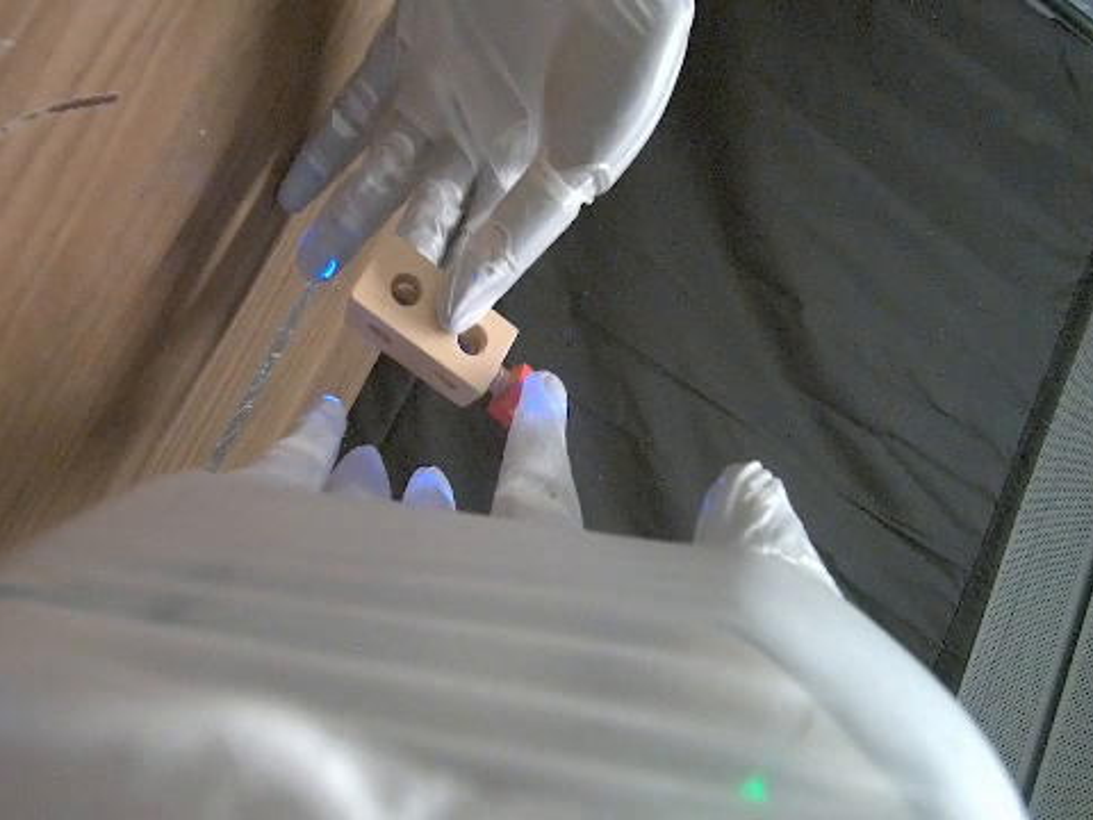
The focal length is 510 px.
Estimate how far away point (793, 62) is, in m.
0.699
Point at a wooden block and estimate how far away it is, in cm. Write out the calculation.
Pixel: (454, 363)
Edges: (363, 273), (494, 376)
Size in the image = √((494 - 363)² + (376 - 273)²) = 167 px
Physical size ≈ 6.2 cm
Distance = focal length × physical size / size in the image = 510 × 6.2 / 167 = 18.9 cm
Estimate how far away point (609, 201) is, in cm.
65.9
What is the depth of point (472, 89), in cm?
20.1
